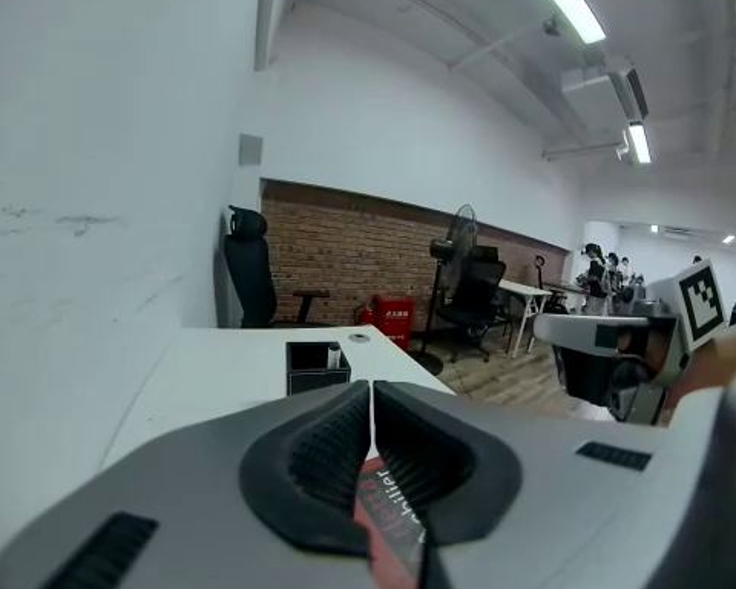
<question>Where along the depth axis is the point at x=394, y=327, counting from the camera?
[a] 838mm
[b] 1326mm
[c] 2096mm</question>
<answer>[c] 2096mm</answer>
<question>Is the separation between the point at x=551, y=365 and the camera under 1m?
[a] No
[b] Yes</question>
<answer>[a] No</answer>
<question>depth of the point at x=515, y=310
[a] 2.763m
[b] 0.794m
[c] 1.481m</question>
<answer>[a] 2.763m</answer>
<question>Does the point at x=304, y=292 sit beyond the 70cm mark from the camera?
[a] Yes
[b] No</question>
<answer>[a] Yes</answer>
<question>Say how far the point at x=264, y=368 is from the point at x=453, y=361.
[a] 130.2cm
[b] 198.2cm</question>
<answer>[b] 198.2cm</answer>
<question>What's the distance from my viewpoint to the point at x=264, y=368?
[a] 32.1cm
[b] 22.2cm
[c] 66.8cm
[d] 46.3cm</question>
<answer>[d] 46.3cm</answer>
